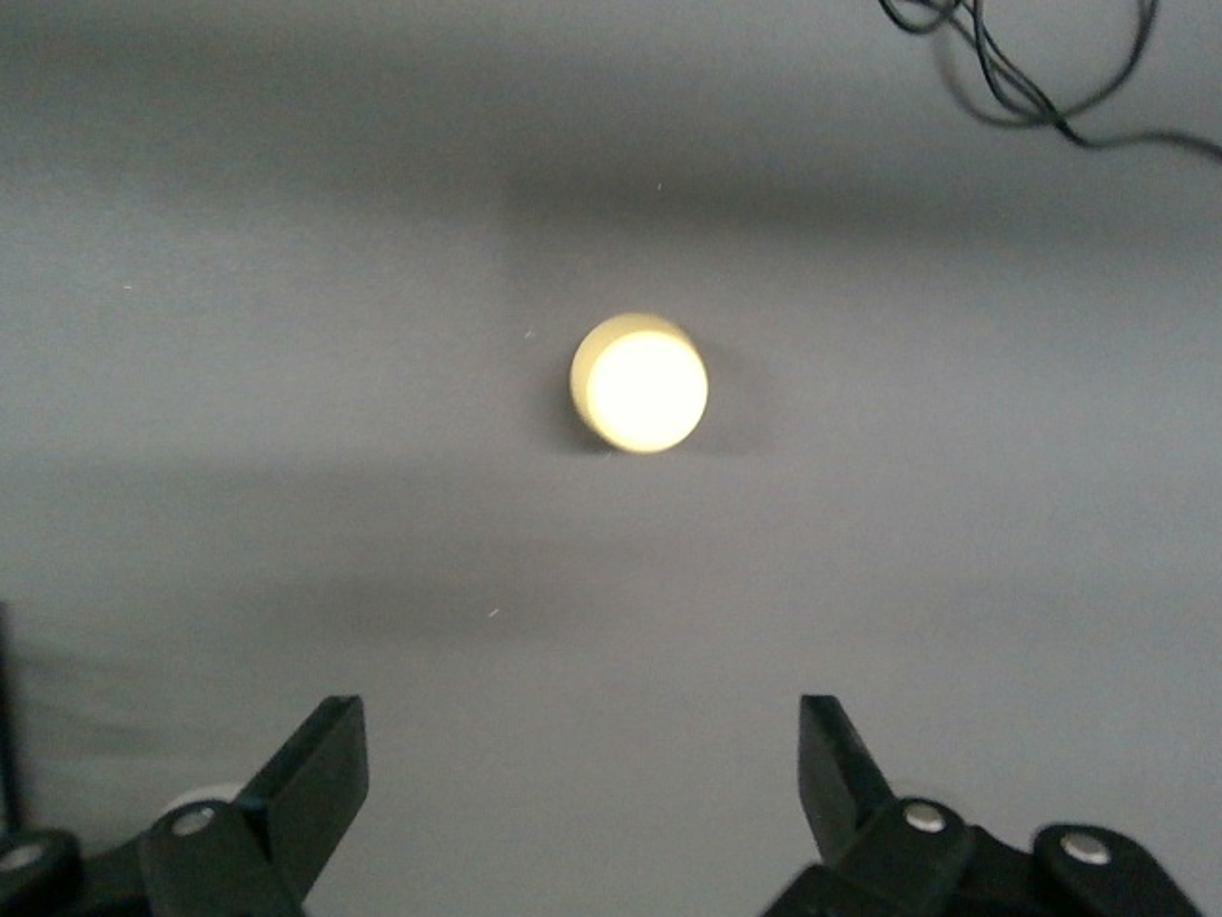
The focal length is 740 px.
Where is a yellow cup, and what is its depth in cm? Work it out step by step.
Position in the image: (640, 383)
Edges: (593, 430), (686, 337)
Apparent size = sqrt((686 - 593)^2 + (430 - 337)^2) = 132 px
Real size: about 6.3 cm
Distance = focal length * real size / apparent size = 740 * 6.3 / 132 = 35.3 cm
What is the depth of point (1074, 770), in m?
0.500
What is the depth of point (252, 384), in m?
0.427
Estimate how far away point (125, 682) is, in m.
0.457
